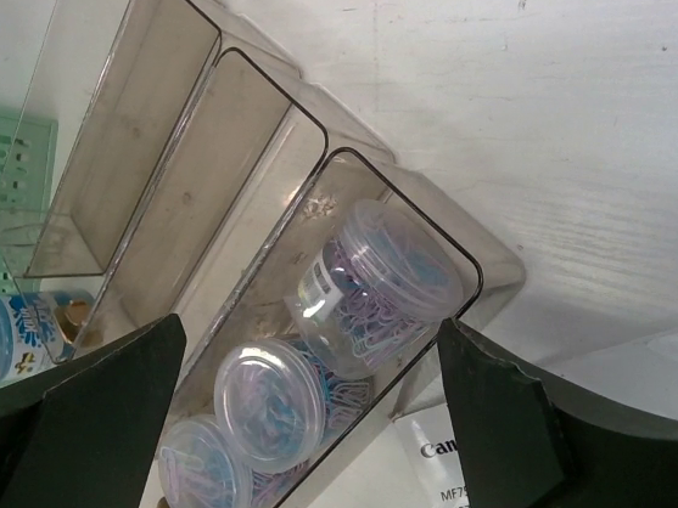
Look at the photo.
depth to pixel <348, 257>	0.185m.
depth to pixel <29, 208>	0.423m.
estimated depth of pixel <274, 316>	0.217m.
